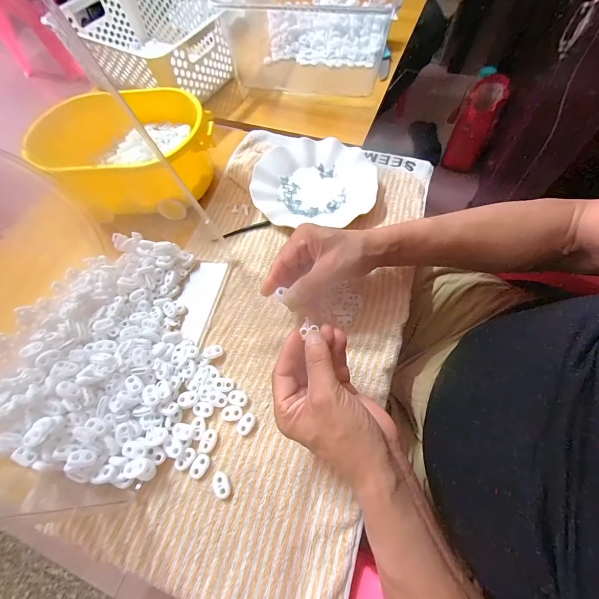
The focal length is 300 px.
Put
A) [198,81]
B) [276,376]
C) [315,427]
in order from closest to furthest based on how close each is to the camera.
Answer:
[315,427] < [276,376] < [198,81]

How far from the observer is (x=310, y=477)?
11.65 inches

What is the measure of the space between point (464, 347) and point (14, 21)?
2.52m

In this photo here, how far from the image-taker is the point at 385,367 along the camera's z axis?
337mm

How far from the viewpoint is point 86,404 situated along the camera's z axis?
0.30 m

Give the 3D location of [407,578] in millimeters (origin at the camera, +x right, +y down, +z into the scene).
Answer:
(76, 195, 210)

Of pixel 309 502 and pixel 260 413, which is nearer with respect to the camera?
pixel 309 502

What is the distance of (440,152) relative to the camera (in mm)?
1187

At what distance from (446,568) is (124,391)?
1.046 ft

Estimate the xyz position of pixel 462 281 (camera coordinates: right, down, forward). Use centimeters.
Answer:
(23.6, -2.6, 43.1)

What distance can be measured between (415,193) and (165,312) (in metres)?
0.39

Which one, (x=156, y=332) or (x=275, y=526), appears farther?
(x=156, y=332)

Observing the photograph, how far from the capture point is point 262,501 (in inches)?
11.41

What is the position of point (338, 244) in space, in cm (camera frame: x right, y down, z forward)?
(4.0, -5.7, 30.6)

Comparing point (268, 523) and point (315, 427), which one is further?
point (268, 523)

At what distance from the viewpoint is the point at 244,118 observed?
1.863 ft

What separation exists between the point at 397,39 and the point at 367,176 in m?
0.50

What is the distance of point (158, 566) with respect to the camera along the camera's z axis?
273 millimetres

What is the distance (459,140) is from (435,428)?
3.783ft

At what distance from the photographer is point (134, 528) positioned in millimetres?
287

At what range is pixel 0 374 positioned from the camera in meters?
0.29

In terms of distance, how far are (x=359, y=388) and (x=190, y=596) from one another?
0.24 m

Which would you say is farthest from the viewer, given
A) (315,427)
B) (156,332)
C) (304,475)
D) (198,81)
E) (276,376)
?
(198,81)
